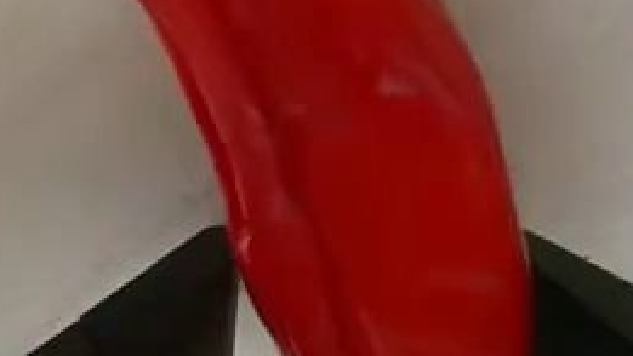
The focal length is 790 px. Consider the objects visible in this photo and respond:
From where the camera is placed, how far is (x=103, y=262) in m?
0.12

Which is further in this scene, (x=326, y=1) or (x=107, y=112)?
(x=107, y=112)

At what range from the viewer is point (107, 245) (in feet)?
0.37

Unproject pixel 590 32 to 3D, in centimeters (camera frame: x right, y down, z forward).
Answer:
(3.5, -1.9, 10.1)

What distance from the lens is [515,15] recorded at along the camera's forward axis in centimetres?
10.0

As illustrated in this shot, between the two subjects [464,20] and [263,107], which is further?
[464,20]

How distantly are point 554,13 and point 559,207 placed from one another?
2.7 cm

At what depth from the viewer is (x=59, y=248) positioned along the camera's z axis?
0.11 m

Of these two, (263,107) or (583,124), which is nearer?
(263,107)

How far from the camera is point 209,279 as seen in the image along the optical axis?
0.288ft

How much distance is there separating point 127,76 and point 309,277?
39 mm

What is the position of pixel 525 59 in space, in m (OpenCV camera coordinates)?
(0.027, -0.015, 0.102)

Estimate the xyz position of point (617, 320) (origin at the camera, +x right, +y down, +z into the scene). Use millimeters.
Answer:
(28, 13, 76)

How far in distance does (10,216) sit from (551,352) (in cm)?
7.5

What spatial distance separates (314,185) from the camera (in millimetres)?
81

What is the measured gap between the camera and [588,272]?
3.49 inches

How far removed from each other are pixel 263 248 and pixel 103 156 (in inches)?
1.41

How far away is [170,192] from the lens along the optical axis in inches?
4.34

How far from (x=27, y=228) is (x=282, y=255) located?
0.158 feet

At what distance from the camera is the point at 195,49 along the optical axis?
0.08 m
